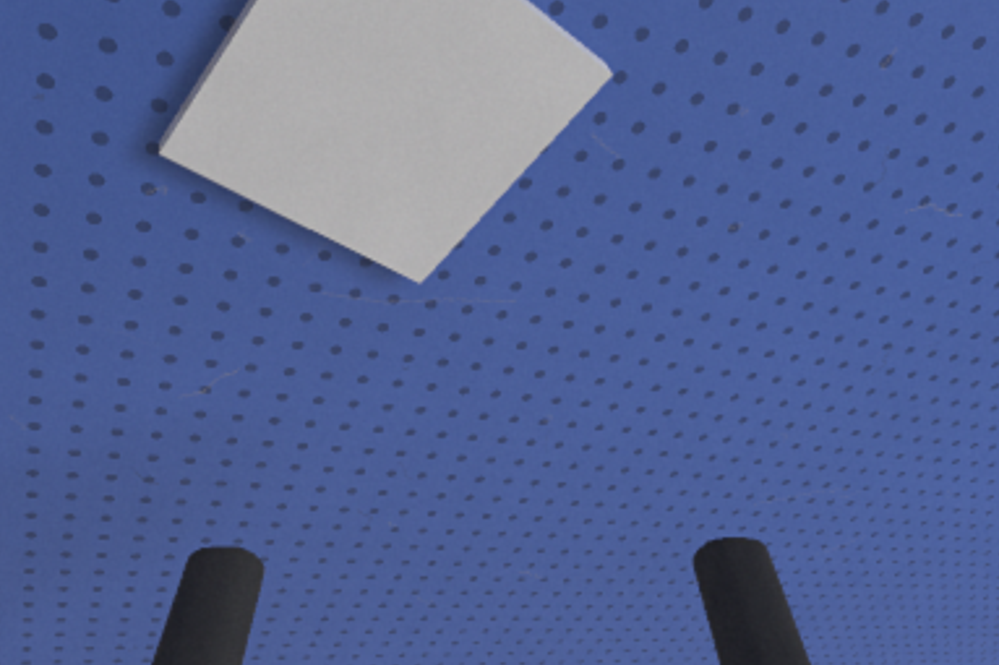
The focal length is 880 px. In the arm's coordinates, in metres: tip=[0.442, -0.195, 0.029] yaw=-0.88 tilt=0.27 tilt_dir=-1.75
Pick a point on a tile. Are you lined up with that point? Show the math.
Tile: pixel (382, 82)
Going straight down, the gripper lands at: (423, 310)
Error right in the image: about -0.004 m
Error up in the image: about 0.056 m
Image right, in the arm's axes = (cos(yaw), sin(yaw)) = (cos(-0.88), sin(-0.88)) = (0.637, -0.771)
Image up, in the arm's axes = (-sin(yaw), cos(yaw)) = (0.771, 0.637)
Move = error right * image right + error up * image up = -0.004 * (0.637, -0.771) + 0.056 * (0.771, 0.637) = (0.041, 0.039) m
Target = tip + move = (0.442, -0.195) + (0.041, 0.039) = (0.483, -0.156) m
Distance to move = sqrt(0.041^2 + 0.039^2) = 0.057 m
Lined up (within 0.02 m)? 0.057 >= 0.02, so no
